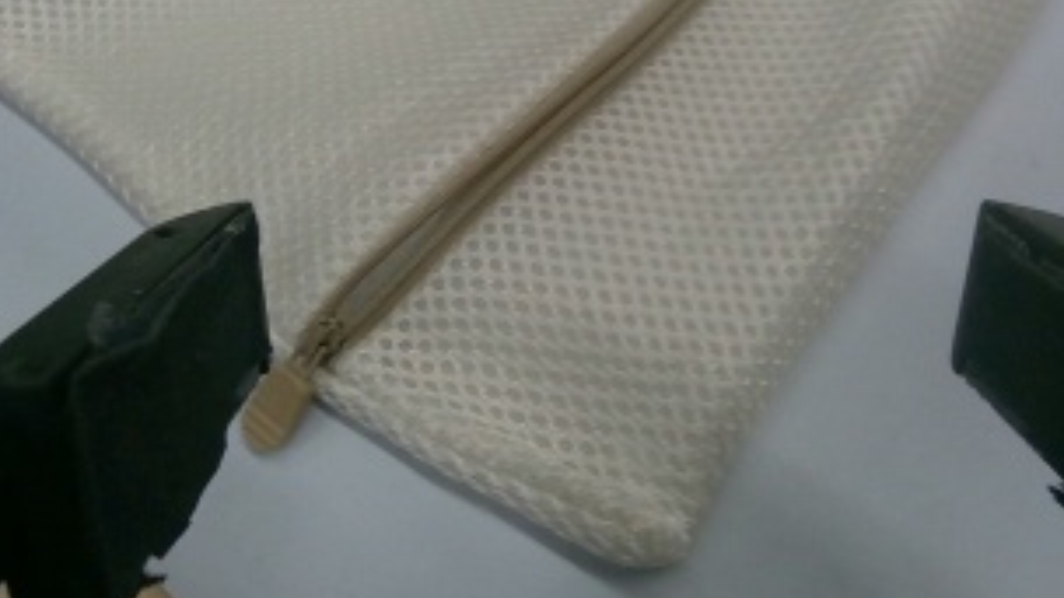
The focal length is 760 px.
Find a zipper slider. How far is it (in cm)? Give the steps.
Location: (281, 400)
Edge pixels: (254, 450), (323, 319)
Span in the image = √((323 − 254)² + (450 − 319)²) = 148 px
True span ≈ 2.8 cm
Distance = focal length × true span ÷ span in the image = 760 × 2.8 ÷ 148 = 14.4 cm
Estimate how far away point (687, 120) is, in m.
0.171
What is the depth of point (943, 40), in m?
0.178
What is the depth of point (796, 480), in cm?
13.9
